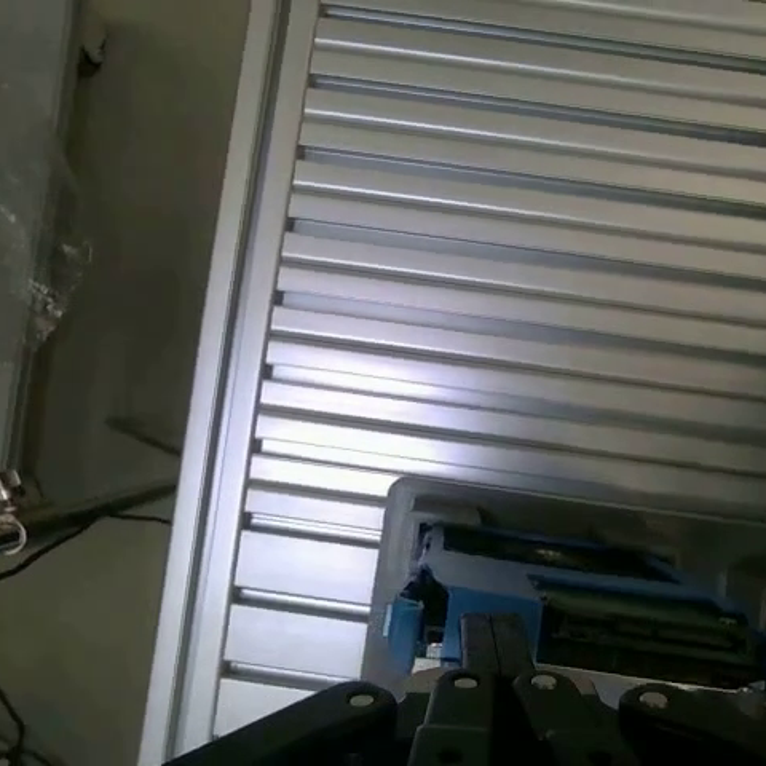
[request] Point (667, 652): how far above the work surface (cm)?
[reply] 15.5 centimetres.
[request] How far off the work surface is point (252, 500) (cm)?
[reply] 0.0 centimetres.
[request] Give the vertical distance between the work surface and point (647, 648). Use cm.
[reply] 15.5 centimetres.
